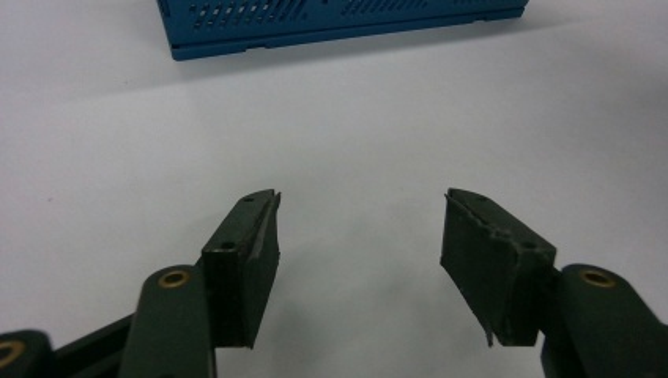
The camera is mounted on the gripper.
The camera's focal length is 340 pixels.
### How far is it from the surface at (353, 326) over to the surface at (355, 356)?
They're about 9 millimeters apart.

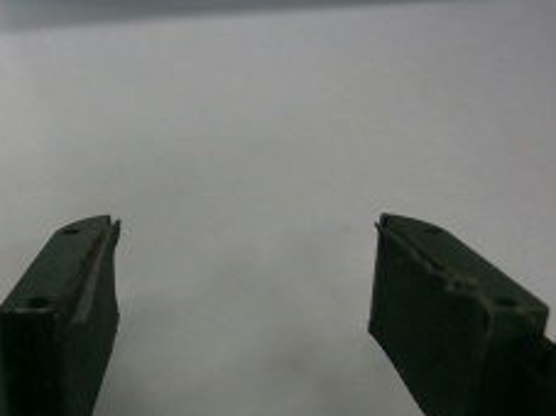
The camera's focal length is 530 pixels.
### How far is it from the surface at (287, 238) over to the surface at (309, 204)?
They're about 14 millimeters apart.

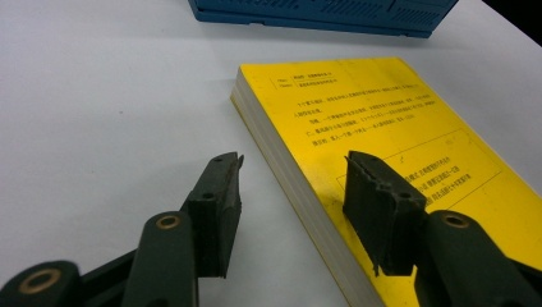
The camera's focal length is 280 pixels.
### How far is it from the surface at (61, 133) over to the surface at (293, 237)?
They're about 104 millimeters apart.

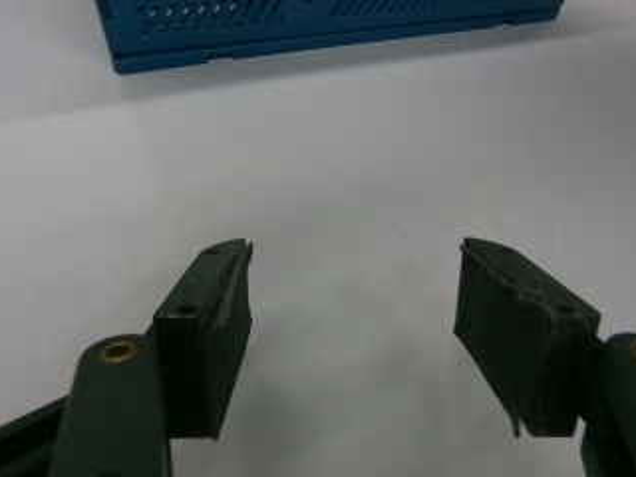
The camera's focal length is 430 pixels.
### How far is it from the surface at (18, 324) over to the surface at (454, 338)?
They're about 117 millimeters apart.

